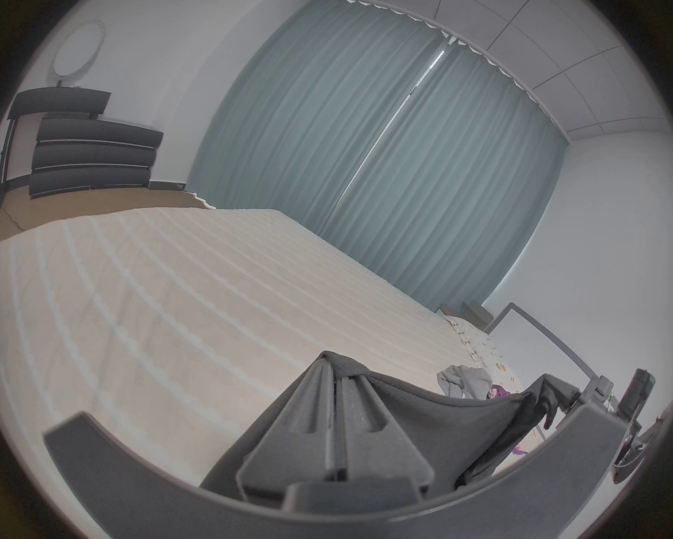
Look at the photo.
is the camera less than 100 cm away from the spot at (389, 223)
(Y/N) N
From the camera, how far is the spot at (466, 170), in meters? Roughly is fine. 1.19
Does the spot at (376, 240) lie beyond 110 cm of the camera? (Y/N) Y
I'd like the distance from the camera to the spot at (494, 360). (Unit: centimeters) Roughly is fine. 73
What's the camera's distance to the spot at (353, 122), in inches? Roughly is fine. 48
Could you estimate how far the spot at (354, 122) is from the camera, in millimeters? 1209
